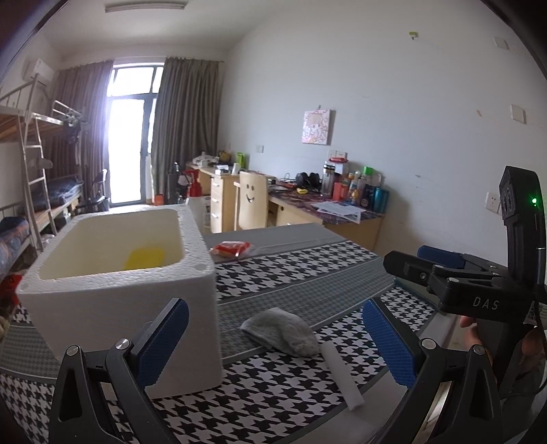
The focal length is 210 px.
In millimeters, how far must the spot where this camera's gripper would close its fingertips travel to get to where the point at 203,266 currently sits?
51

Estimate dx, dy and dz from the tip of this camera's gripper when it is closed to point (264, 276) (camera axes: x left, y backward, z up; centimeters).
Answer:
(2.2, -28.6, -4.3)

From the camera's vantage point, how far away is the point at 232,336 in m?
0.27

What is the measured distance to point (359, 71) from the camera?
3.420 feet

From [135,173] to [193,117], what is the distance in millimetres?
1403

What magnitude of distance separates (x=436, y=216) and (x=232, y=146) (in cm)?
279.8

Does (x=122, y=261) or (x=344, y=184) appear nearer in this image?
(x=122, y=261)

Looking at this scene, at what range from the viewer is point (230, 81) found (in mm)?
2699

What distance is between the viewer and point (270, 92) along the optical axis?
1.92m

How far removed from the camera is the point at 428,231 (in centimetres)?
94.3

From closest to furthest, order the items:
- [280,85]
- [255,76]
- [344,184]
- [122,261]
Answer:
[122,261], [344,184], [280,85], [255,76]

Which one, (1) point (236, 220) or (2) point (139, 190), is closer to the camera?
(1) point (236, 220)

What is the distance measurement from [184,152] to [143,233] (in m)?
3.58

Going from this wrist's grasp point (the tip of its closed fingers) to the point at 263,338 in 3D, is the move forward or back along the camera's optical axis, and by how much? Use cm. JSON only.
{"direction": "forward", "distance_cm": 12.0}

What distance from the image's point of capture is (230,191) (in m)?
1.88

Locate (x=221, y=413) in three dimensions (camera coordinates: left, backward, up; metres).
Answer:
(0.056, -0.158, -0.182)

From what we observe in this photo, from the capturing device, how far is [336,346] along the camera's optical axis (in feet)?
0.87

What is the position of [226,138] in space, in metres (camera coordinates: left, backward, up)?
(0.785, -3.035, 1.598)

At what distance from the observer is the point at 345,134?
4.264ft

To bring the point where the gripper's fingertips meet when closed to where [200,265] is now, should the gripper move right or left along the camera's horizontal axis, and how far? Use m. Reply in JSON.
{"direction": "left", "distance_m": 0.051}

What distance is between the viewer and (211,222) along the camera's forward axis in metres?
2.27

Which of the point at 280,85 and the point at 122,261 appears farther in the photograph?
the point at 280,85

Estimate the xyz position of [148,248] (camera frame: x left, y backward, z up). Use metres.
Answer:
(0.164, -0.236, -0.014)

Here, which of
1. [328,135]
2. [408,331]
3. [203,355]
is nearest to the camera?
[408,331]

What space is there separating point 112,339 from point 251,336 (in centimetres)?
18.6

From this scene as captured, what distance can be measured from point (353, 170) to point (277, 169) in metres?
0.91

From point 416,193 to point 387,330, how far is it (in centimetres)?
119.9
